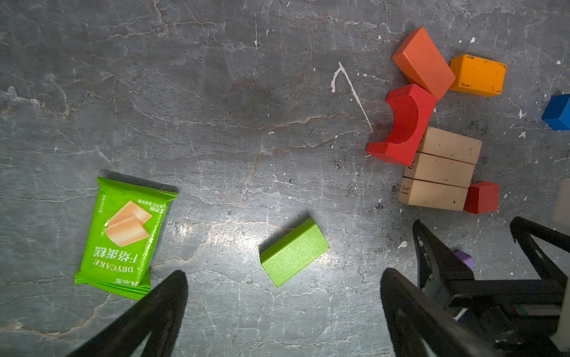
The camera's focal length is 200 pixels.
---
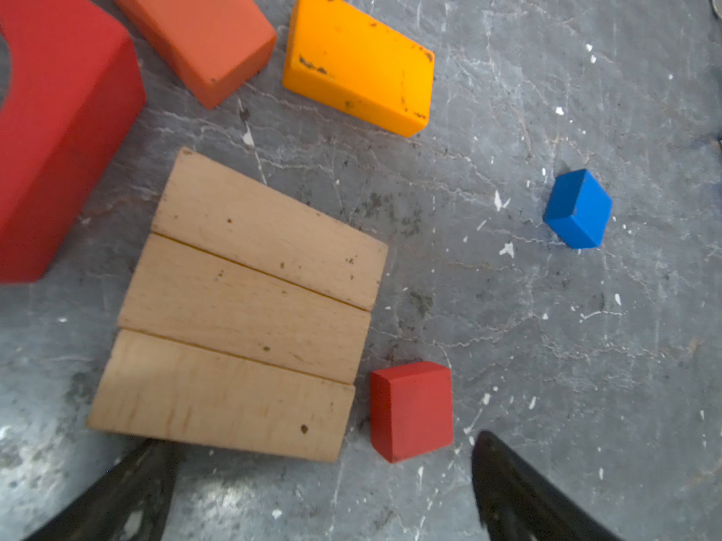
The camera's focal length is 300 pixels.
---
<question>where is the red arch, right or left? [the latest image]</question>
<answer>Left</answer>
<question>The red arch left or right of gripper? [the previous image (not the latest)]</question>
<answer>Right</answer>
